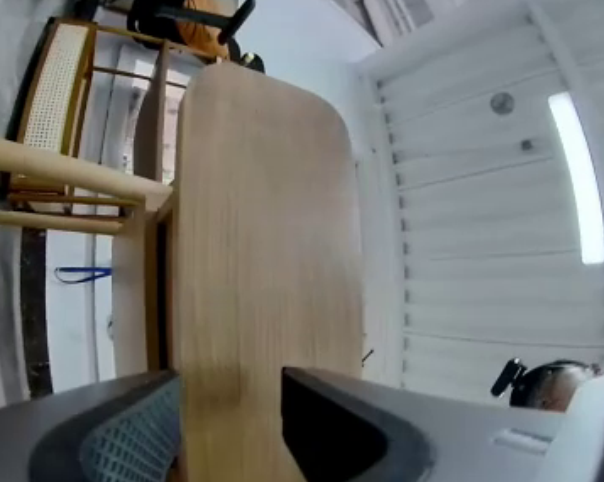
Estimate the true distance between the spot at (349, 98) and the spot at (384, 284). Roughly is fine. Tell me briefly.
Close to 196 centimetres.
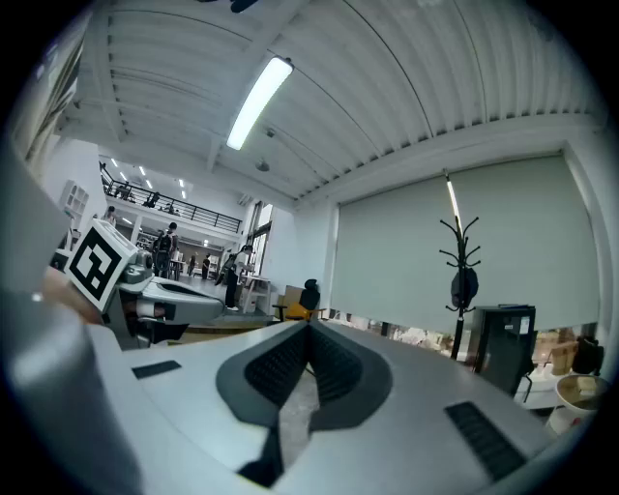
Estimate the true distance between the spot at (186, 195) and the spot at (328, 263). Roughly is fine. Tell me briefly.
Close to 846 centimetres.
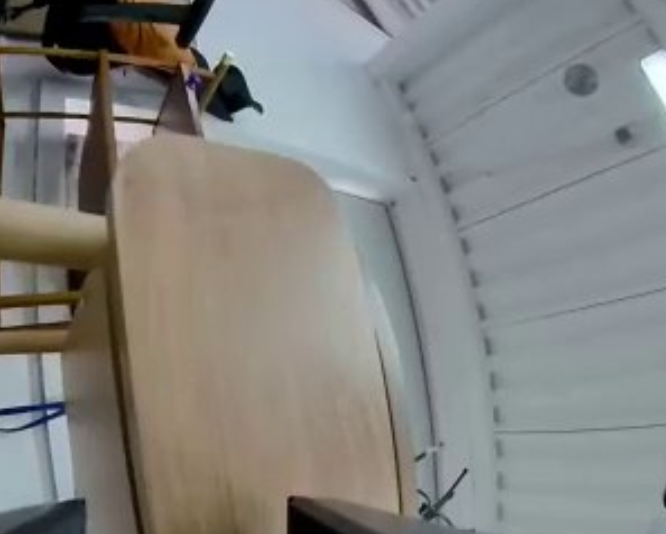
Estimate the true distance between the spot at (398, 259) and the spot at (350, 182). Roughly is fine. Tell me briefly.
Close to 67 centimetres.
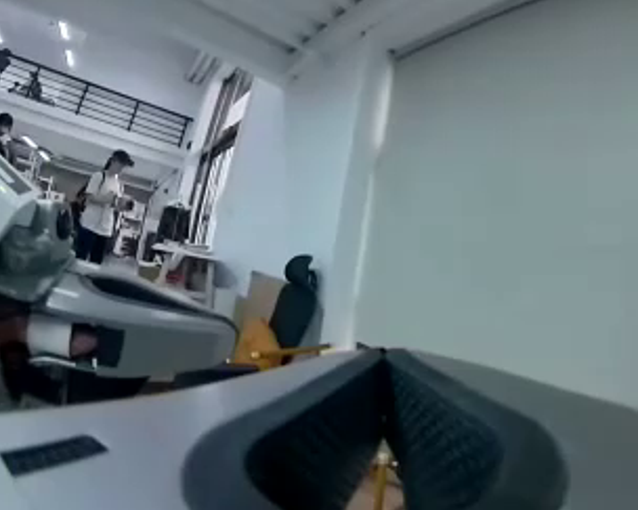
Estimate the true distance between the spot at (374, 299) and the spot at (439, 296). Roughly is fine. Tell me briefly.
Close to 44 centimetres.
